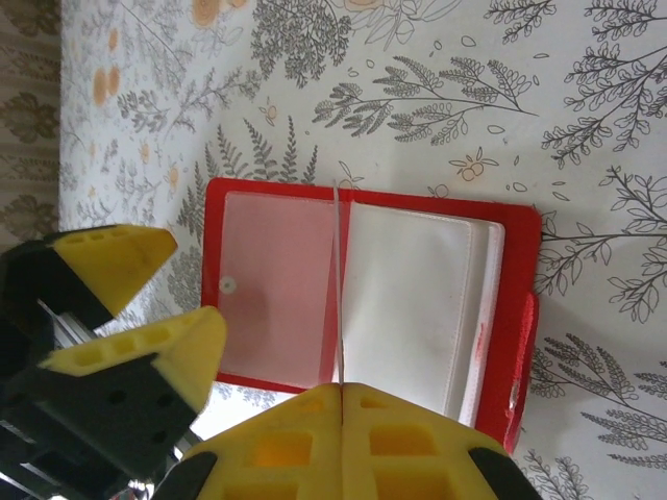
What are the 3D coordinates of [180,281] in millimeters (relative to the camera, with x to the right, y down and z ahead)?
(-123, 25, 320)

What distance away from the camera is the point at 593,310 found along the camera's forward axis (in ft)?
0.43

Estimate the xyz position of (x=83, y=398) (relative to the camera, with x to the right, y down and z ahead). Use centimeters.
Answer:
(-8.4, 5.0, 13.4)

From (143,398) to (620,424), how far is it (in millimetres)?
161

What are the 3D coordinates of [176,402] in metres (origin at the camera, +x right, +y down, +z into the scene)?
(-0.061, 0.059, 0.155)

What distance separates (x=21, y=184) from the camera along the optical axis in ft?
1.88

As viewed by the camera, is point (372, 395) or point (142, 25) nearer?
point (372, 395)

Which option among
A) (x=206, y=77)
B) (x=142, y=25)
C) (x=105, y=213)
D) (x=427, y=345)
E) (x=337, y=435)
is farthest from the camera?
(x=105, y=213)

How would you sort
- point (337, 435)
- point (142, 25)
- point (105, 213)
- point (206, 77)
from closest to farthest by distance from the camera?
point (337, 435) < point (206, 77) < point (142, 25) < point (105, 213)

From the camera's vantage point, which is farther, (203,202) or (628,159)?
(203,202)

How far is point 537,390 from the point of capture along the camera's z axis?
144 millimetres

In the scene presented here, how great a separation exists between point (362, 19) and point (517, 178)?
0.11 meters

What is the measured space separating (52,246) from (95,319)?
51 mm

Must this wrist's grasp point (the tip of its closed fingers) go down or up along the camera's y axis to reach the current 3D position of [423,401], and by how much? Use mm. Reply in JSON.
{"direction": "down", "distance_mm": 28}

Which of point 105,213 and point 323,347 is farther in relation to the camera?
point 105,213

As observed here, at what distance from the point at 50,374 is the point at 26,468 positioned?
0.05 m

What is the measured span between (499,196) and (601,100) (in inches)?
1.69

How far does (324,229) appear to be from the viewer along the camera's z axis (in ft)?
0.64

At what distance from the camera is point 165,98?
1.069 feet

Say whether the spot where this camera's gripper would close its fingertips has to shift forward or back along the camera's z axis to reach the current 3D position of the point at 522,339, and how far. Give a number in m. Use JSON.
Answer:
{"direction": "forward", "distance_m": 0.049}

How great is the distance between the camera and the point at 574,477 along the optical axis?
0.14 m

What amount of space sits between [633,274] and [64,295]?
272 mm

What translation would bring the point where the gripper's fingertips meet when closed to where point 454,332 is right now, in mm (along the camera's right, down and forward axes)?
(44, -4, 63)

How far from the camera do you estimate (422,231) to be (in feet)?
0.54

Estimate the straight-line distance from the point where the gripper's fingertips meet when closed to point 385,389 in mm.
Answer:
95

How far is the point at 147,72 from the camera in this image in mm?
346

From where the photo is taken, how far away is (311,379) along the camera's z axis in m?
0.21
